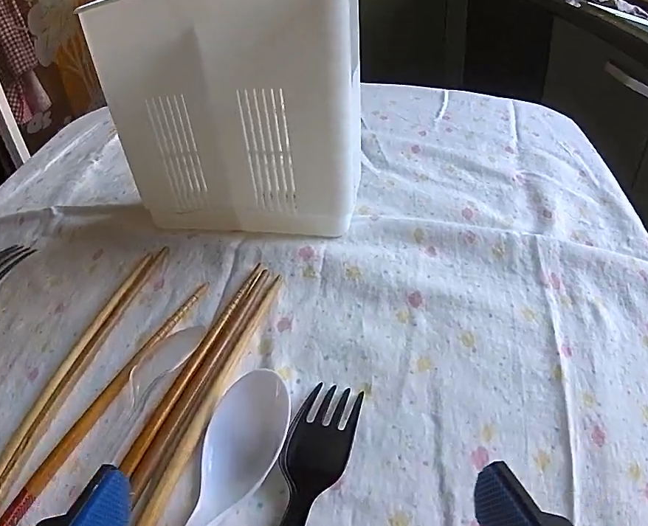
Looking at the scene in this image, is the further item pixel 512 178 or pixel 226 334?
pixel 512 178

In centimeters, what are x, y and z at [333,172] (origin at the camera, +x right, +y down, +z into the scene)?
(0.5, -4.8, 24.1)

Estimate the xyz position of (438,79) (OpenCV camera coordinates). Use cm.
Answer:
(49.0, -80.3, 180.5)

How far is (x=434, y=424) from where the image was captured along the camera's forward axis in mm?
179

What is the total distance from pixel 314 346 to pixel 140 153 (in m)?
0.15

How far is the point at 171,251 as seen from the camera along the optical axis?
27.1 cm

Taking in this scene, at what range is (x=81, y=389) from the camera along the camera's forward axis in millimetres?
201

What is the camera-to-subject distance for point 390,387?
0.19 m

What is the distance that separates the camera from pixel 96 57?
0.21 m

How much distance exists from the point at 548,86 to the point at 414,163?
80.0 cm

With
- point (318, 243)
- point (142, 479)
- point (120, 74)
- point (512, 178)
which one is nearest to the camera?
point (142, 479)

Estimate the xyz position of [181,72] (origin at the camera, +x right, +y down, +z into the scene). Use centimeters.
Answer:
(-6.9, -10.0, 21.0)

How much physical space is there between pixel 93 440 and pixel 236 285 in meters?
0.11

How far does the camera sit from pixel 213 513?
153mm

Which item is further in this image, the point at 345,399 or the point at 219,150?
the point at 219,150

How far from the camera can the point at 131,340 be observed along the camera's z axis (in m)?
0.22

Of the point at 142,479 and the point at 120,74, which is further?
the point at 120,74

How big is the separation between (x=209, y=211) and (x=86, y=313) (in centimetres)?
9.6

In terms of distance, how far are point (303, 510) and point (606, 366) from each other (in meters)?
0.16

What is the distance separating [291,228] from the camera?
0.27m

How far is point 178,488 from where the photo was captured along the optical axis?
0.530ft

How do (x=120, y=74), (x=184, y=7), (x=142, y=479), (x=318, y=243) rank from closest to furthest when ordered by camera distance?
1. (x=142, y=479)
2. (x=184, y=7)
3. (x=120, y=74)
4. (x=318, y=243)

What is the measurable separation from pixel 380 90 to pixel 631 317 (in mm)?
341
